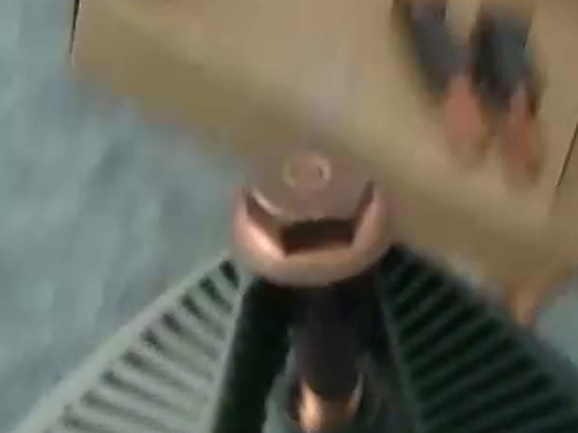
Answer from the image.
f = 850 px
narrower than 1 cm, the copper-coloured threaded bolt at pixel (312, 220)?
Answer: No.
Tell me how far into the scene the copper-coloured threaded bolt at pixel (312, 220) sits, measured from the camera. In cm, please.
Answer: About 10.9 cm.
